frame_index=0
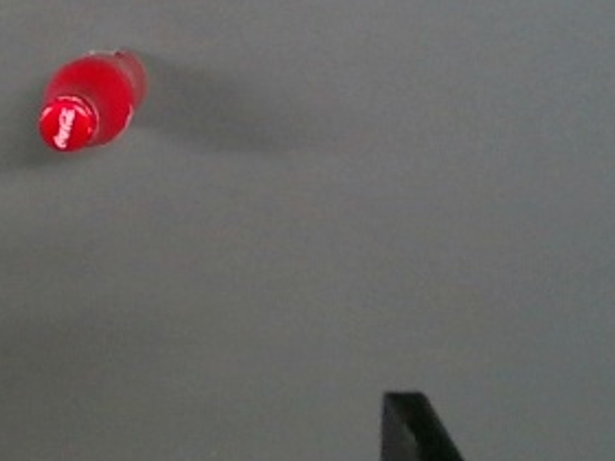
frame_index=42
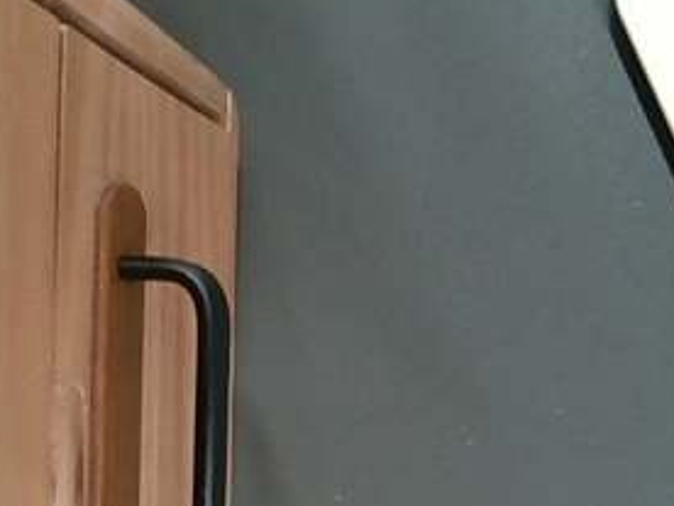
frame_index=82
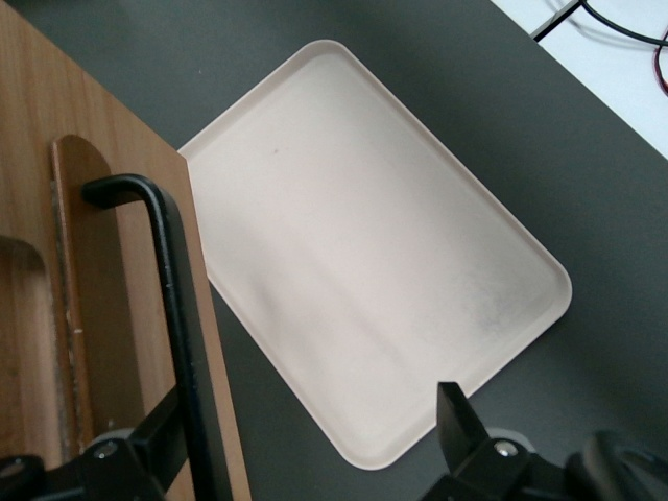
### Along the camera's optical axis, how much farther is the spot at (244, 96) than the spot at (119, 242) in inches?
10.4 inches

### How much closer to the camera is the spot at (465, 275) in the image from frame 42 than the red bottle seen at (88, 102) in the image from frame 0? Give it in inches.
2.4 inches

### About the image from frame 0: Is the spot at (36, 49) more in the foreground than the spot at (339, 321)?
yes

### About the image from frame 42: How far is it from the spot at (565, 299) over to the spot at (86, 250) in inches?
7.9 inches

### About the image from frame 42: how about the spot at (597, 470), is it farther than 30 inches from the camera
no

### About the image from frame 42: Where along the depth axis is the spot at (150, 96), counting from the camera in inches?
12.1 inches

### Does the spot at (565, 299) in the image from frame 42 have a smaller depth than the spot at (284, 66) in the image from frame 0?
yes

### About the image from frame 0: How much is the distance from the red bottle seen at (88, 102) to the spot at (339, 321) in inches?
11.2 inches

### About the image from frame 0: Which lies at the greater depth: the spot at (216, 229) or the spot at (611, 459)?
the spot at (611, 459)

